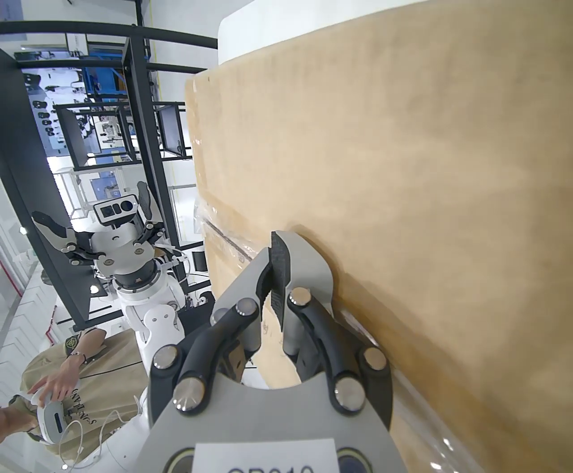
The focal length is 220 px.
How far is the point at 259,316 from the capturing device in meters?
0.085

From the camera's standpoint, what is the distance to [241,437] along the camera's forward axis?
5.3 centimetres

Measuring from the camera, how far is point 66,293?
61.5 centimetres

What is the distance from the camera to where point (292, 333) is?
3.50 inches

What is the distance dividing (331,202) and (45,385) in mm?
1253

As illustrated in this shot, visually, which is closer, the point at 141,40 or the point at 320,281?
the point at 320,281

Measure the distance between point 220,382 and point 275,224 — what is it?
10.2 centimetres

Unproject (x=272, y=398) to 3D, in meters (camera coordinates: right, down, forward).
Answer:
(-0.002, 0.045, 0.060)

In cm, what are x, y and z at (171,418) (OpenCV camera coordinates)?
(-2.8, 4.7, 5.6)

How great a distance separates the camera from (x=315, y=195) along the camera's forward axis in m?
0.118

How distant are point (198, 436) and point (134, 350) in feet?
3.797

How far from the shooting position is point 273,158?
136 millimetres

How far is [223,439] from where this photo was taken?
0.053 meters

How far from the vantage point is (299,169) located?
4.79 inches

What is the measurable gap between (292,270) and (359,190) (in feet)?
0.153

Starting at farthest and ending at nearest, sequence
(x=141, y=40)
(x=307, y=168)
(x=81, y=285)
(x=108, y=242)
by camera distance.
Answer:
(x=81, y=285) → (x=141, y=40) → (x=108, y=242) → (x=307, y=168)

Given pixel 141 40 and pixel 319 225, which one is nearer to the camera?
pixel 319 225

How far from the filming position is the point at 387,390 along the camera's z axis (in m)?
0.064

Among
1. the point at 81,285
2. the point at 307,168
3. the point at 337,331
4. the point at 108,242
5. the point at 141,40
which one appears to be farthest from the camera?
the point at 81,285

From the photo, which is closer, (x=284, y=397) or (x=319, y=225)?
(x=284, y=397)

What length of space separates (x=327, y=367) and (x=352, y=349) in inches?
0.43

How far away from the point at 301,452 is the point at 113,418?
1.194 meters

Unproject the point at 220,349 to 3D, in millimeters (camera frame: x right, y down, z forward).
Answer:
(-19, 36, 72)
